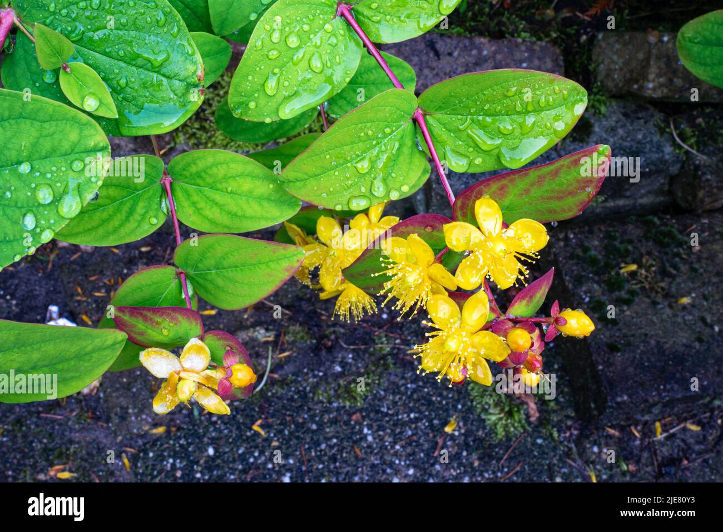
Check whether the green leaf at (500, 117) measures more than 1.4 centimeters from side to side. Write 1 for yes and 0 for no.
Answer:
1
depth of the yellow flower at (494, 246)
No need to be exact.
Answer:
Roughly 20 centimeters from the viewpoint.
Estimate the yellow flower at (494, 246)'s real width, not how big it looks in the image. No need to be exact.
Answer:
Probably around 3 centimeters.
